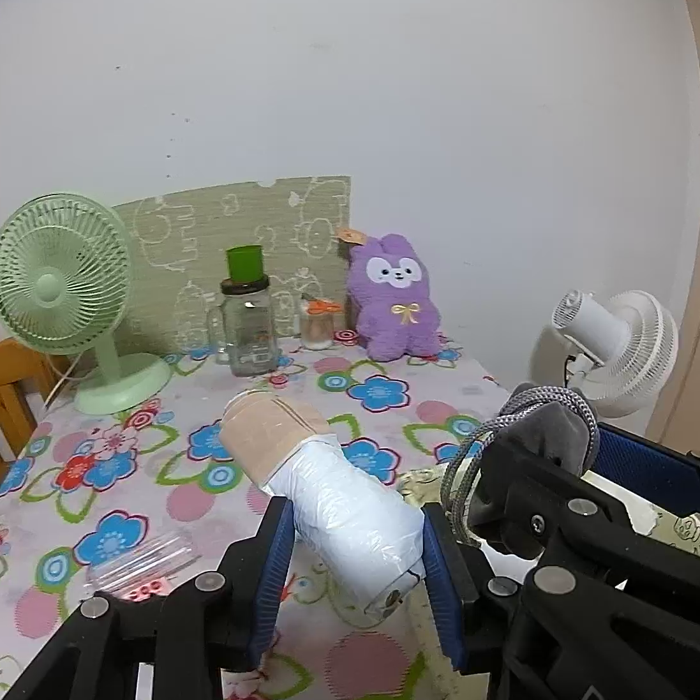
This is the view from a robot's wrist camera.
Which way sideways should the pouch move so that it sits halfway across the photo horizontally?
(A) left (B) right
A
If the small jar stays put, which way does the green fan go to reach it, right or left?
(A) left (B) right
B
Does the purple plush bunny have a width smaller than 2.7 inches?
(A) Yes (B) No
B
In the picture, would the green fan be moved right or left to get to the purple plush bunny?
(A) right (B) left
A
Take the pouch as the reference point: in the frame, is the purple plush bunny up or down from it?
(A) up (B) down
A
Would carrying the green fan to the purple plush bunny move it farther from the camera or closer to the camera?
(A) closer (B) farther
B
